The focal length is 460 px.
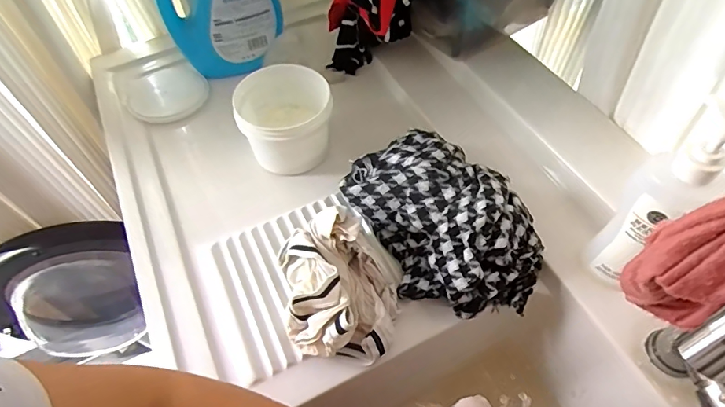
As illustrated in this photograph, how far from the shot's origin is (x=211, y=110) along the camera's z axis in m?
0.713

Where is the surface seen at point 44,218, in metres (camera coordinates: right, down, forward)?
(-0.631, 0.030, 0.908)

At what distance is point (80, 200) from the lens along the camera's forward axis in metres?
0.900

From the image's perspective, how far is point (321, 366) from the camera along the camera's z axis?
1.568 feet

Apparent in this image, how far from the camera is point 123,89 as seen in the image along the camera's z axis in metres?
0.827

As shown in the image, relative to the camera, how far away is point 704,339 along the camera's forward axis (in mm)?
220

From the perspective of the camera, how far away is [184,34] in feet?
2.560

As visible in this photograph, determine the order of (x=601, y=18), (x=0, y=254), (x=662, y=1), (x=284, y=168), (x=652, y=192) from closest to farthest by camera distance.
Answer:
(x=652, y=192) < (x=662, y=1) < (x=601, y=18) < (x=284, y=168) < (x=0, y=254)

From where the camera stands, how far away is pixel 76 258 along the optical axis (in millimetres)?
972

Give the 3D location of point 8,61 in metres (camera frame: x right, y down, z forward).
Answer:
(-0.503, -0.201, 0.650)

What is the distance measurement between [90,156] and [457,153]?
0.692m

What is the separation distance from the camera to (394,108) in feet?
2.323

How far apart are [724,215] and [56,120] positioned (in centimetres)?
88.4

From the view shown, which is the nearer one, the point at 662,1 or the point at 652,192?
the point at 652,192

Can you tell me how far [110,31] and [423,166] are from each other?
0.761 metres

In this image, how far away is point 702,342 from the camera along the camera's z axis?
0.220 meters

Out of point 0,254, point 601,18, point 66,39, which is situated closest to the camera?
point 601,18

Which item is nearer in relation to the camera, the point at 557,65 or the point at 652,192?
the point at 652,192

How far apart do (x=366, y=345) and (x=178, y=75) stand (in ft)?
1.940

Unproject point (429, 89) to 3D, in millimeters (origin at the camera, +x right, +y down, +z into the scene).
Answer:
(103, -176, 705)

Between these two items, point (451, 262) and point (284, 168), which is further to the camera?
point (284, 168)

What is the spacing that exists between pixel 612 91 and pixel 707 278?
0.371 meters

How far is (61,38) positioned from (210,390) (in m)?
0.621
